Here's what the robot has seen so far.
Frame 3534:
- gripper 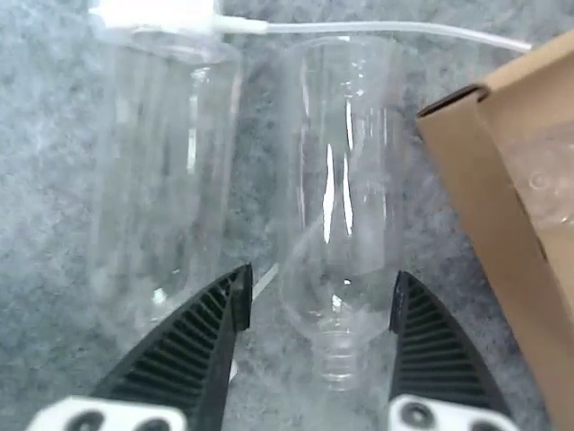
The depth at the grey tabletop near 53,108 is 15.3 cm.
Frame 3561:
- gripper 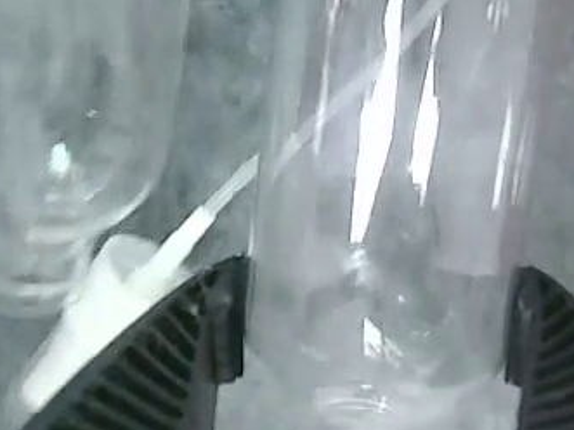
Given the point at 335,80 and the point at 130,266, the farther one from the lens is the point at 130,266.
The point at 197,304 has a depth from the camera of 12.1 cm.
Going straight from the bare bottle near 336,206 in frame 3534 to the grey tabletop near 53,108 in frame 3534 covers 11.3 cm.
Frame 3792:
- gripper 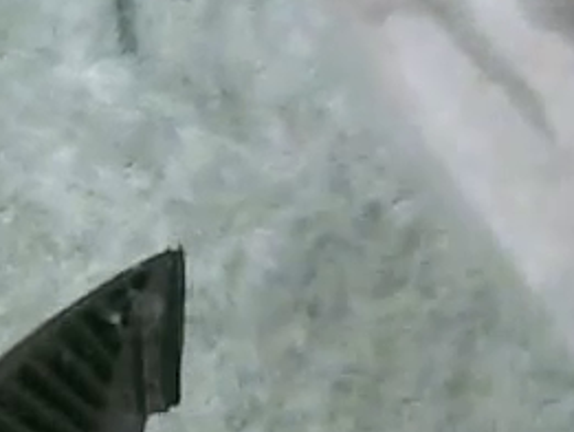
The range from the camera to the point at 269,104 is 17.8 cm.
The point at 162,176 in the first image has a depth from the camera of 15.6 cm.
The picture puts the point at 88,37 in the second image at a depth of 15.5 cm.
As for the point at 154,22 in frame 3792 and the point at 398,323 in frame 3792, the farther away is the point at 398,323 in frame 3792.
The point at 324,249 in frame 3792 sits 19.3 cm from the camera.
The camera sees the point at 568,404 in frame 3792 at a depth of 22.3 cm.
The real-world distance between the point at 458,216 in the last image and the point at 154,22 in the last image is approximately 7.1 cm.
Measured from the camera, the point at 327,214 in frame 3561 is 13.6 cm away.
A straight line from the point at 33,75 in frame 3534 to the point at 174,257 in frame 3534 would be 8.6 cm long.
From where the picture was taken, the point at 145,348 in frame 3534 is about 9.4 cm away.
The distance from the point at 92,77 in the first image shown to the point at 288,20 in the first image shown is 7.8 cm.
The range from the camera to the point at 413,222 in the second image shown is 13.4 cm.
